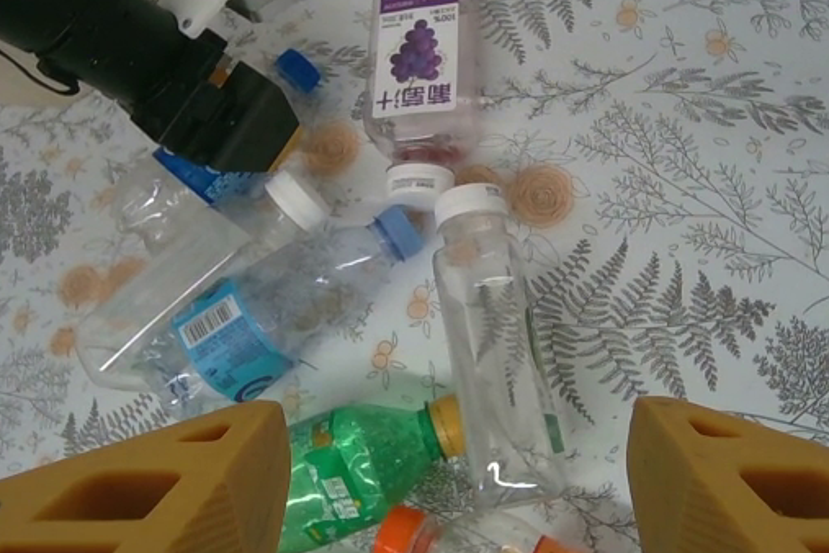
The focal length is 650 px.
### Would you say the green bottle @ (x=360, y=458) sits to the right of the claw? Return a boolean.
False

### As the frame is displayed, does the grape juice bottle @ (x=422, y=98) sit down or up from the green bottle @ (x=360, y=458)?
Up

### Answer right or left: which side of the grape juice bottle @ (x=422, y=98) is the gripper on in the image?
Right

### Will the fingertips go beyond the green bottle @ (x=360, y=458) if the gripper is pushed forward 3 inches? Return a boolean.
False

